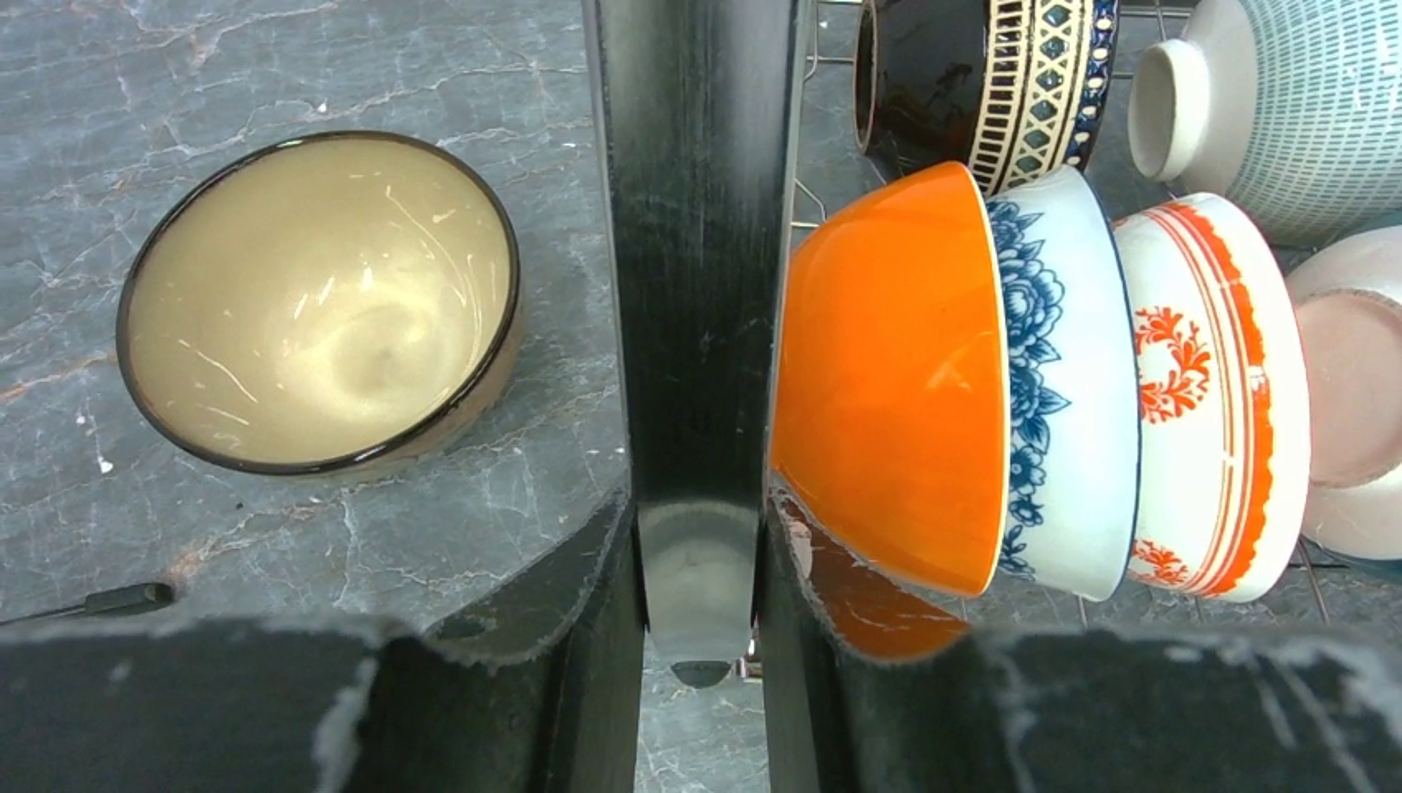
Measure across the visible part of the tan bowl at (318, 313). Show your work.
True span ≈ 13.1 cm
Opposite edges: (121, 303), (519, 303)
Span in pixels = 519 - 121 = 398 px
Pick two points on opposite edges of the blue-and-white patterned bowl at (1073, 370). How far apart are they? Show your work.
True span ≈ 10.5 cm
Opposite edges: (1060, 169), (1072, 592)
Span in pixels = √((1072 - 1060)² + (592 - 169)²) = 423 px
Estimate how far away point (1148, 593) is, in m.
0.269
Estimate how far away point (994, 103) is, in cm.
20.4
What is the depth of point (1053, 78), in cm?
19.7
